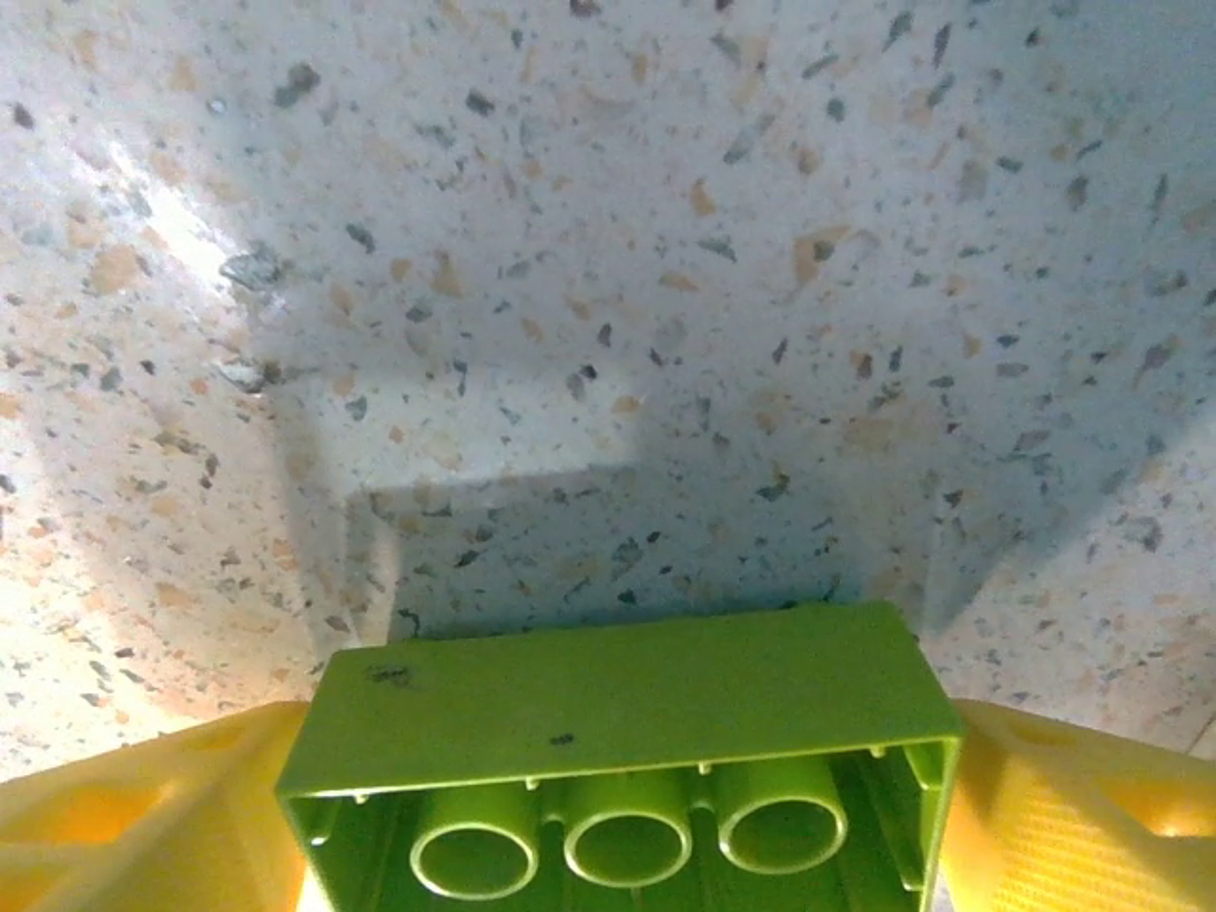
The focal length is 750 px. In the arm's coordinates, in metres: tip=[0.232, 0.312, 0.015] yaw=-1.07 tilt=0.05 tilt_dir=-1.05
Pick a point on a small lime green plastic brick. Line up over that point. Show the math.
Small lime green plastic brick: pixel (627, 713)
Spot straight below the gripper: (621, 739)
Gap right in the picture ≈ -0.001 m
Gap up in the picture ≈ 0.017 m
Picture right, in the arm's axes = (cos(yaw), sin(yaw)) = (cos(-1.07), sin(-1.07)) = (0.480, -0.877)
Picture up, in the arm's axes = (-sin(yaw), cos(yaw)) = (0.877, 0.480)
Move = gap right × picture right + gap up × picture up = -0.001 × (0.480, -0.877) + 0.017 × (0.877, 0.480) = (0.014, 0.009) m
Goal = tip + move = (0.232, 0.312) + (0.014, 0.009) = (0.246, 0.321) m
Length of the move = √(0.014² + 0.009²) = 0.017 m
Lined up before the move (within 0.02 m)? 0.017 < 0.02, so yes
